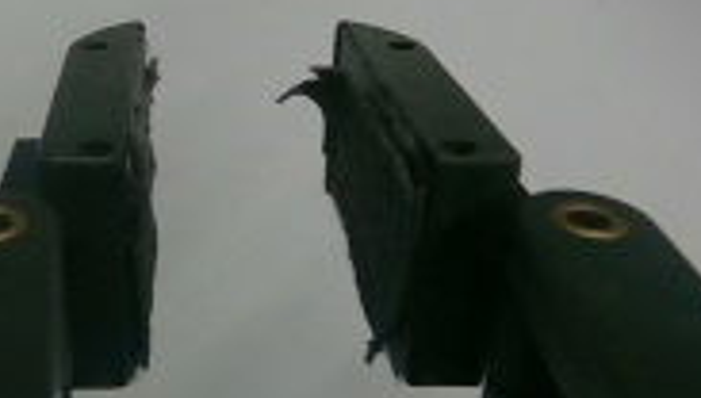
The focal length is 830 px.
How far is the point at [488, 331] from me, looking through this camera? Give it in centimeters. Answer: 8.2 cm
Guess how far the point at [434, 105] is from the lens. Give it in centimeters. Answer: 8.9 cm
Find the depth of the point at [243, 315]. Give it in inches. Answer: 6.2 in
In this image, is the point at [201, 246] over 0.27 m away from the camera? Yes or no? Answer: no
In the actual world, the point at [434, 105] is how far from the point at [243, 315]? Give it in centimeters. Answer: 8.1 cm
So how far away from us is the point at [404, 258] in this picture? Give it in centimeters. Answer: 8.3 cm
